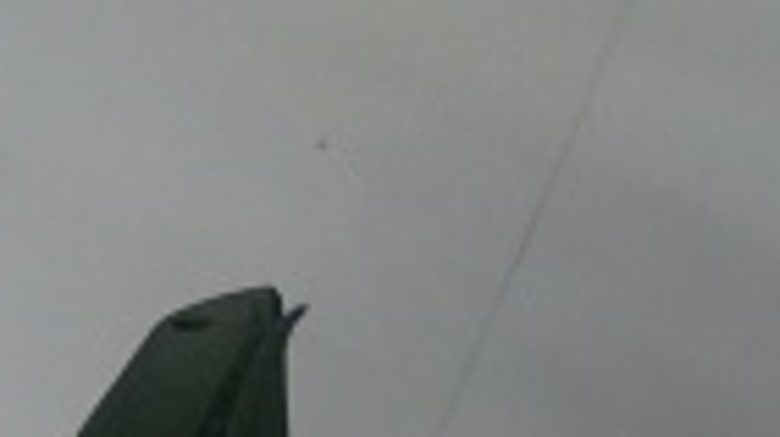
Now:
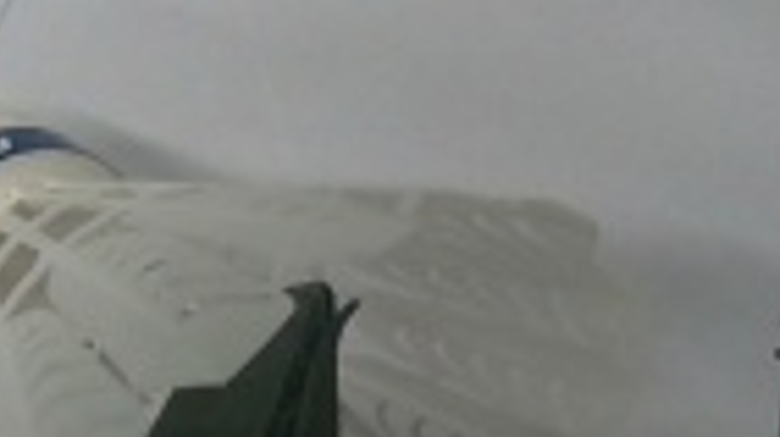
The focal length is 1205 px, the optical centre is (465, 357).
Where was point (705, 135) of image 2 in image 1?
out of view
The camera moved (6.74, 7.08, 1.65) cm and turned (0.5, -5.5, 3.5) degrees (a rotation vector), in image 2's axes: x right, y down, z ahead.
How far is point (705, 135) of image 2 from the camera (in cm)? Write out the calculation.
Same point in image 1: out of view, so can't triangulate
Depth: about 13.3 cm
